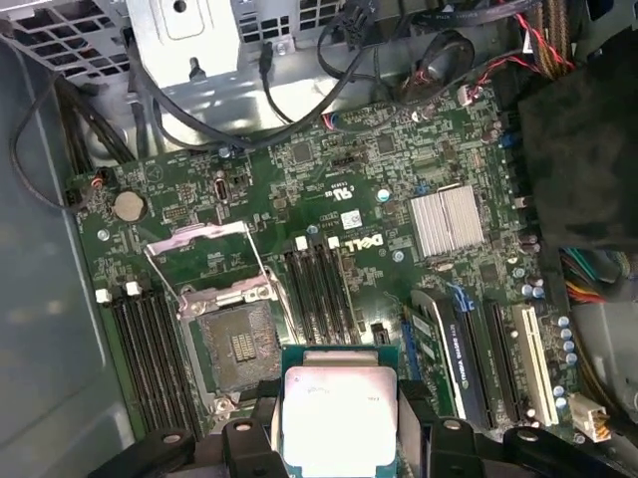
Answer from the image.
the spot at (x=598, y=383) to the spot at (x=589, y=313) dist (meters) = 0.05
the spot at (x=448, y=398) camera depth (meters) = 0.22
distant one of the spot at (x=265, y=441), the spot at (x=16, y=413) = spot at (x=16, y=413)
